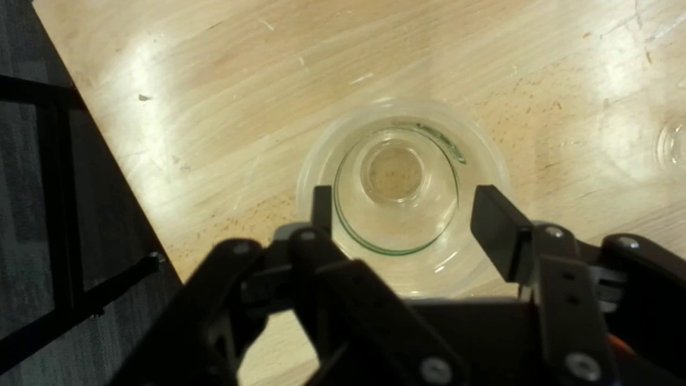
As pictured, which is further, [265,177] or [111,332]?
[111,332]

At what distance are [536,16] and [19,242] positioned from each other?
140.1 cm

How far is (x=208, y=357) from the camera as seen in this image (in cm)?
7.8

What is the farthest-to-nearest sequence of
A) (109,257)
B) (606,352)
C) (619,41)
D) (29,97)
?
(109,257) > (29,97) > (619,41) > (606,352)

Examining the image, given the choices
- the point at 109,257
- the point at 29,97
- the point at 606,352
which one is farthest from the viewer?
the point at 109,257

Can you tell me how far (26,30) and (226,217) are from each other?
3.864 feet

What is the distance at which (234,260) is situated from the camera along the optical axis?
0.108 metres

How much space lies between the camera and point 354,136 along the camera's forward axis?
268 millimetres

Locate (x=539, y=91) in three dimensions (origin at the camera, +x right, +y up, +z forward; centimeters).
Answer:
(12.9, 6.8, 26.0)

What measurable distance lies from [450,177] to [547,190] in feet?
0.214

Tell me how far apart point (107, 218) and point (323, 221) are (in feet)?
3.993

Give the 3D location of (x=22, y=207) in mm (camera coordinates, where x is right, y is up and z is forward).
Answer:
(-919, -36, 1127)

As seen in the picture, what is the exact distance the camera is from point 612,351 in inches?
3.00

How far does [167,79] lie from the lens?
11.01 inches

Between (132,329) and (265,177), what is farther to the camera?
(132,329)

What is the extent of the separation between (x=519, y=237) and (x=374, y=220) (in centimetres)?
14.5

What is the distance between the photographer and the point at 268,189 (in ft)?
0.913

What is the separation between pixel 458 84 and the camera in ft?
0.863

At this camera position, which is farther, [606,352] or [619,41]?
[619,41]

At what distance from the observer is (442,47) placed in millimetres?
262

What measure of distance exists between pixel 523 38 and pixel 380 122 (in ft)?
0.354

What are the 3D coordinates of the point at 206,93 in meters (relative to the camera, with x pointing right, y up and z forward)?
(-0.097, 0.072, 0.278)

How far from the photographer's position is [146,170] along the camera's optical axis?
0.938 feet
